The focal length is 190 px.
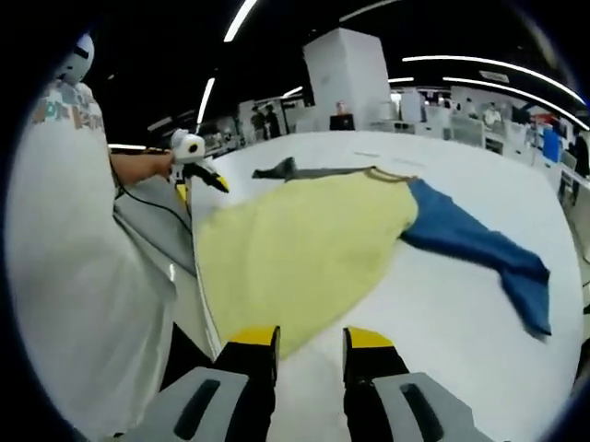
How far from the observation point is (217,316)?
17.7 cm

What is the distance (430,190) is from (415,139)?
69.5 cm

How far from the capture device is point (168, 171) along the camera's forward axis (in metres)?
0.370

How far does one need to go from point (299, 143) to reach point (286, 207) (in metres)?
0.925

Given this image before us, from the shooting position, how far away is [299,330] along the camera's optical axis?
15.0cm

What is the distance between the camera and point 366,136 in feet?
3.133

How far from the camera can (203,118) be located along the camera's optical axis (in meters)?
4.466

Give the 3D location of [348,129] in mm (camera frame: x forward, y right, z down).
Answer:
(2591, 643, -1613)

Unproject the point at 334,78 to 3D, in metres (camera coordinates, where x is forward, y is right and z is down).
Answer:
(2.418, 0.473, -2.586)

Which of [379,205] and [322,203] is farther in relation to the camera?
[322,203]

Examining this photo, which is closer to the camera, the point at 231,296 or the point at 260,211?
the point at 231,296

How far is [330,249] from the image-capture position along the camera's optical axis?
0.760ft

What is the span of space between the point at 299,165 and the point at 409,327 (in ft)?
1.932

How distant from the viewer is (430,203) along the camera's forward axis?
26.6cm

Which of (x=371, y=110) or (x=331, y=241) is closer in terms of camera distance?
(x=331, y=241)

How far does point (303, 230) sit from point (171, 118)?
6.555 meters

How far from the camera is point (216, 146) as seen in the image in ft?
16.104
